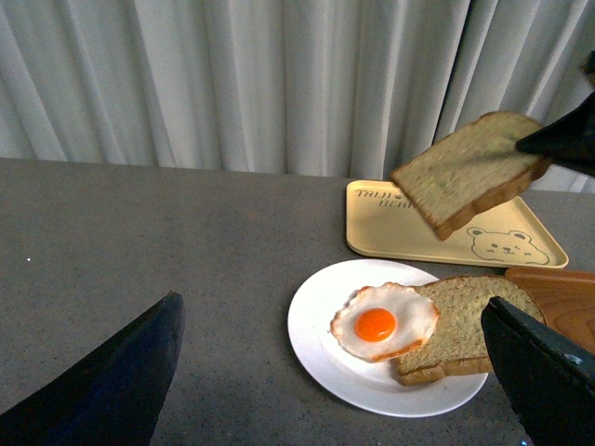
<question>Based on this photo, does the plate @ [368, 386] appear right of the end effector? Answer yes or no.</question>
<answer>yes</answer>
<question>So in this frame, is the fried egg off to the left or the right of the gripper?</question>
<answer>right</answer>
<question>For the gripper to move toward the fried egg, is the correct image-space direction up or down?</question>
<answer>down</answer>
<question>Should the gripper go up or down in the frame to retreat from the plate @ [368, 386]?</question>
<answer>up</answer>
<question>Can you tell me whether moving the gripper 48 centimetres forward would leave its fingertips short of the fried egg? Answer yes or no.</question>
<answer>no</answer>
